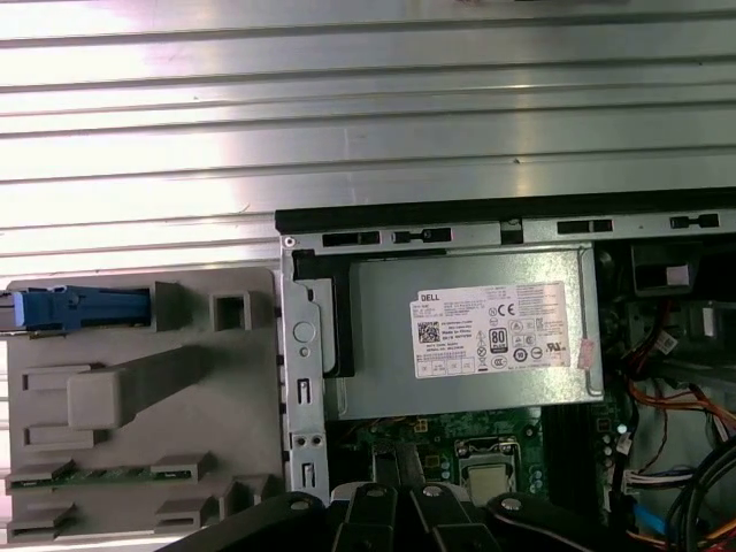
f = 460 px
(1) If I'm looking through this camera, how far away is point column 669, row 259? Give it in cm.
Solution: I'd say 23 cm.
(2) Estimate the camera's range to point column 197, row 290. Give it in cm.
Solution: Depth: 37 cm.
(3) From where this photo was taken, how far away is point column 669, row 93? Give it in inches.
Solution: The camera is 15 in from point column 669, row 93.
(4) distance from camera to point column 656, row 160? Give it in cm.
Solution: The camera is 39 cm from point column 656, row 160.
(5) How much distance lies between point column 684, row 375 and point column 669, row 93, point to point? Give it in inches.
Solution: 10 in or so.
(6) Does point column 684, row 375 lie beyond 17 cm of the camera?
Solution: yes
